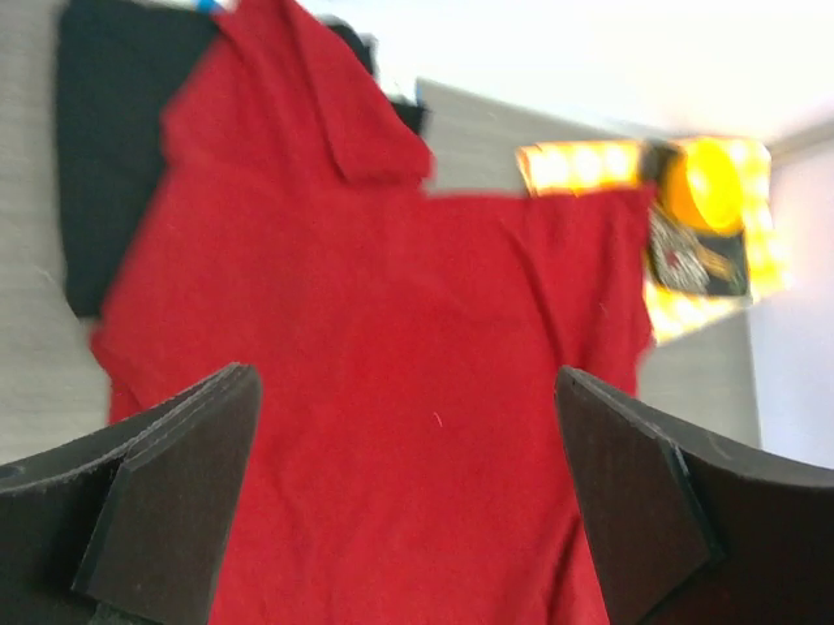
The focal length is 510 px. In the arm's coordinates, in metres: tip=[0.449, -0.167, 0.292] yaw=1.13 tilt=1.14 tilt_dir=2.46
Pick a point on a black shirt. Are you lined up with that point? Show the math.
Black shirt: pixel (111, 156)
Going straight down, the gripper lands at: (239, 402)
Error right in the picture ~ -0.099 m
Error up in the picture ~ 0.150 m
Picture right, in the arm's axes = (cos(yaw), sin(yaw)) = (cos(1.13), sin(1.13)) = (0.427, 0.904)
Picture up, in the arm's axes = (-sin(yaw), cos(yaw)) = (-0.904, 0.427)
Move = error right * picture right + error up * picture up = -0.099 * (0.427, 0.904) + 0.150 * (-0.904, 0.427) = (-0.178, -0.025) m
Target = tip + move = (0.449, -0.167) + (-0.178, -0.025) = (0.271, -0.192) m
Distance to move = sqrt((-0.178)**2 + (-0.025)**2) = 0.180 m
Lined up (within 0.02 m)? 0.180 >= 0.02, so no
